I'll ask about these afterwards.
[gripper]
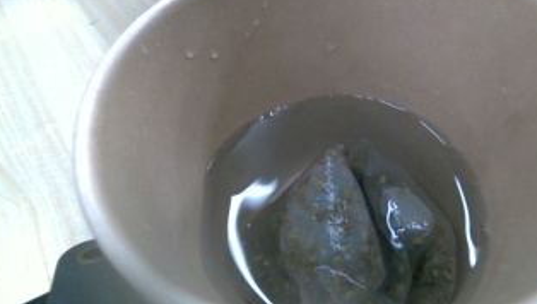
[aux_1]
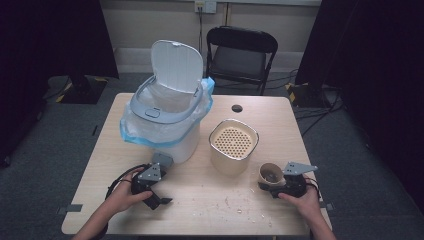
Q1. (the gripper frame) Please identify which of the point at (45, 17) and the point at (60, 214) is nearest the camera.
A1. The point at (60, 214), it seems.

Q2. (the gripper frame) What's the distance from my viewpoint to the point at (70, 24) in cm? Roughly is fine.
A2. It's 24cm away.

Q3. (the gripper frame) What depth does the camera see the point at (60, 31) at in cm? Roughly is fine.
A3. The camera is 23cm from the point at (60, 31).

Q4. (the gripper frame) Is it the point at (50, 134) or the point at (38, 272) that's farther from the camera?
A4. I think the point at (50, 134).

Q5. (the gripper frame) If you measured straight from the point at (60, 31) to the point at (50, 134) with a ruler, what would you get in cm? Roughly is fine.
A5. Approximately 9cm.

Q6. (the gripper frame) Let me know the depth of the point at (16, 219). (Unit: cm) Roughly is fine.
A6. Close to 14cm.

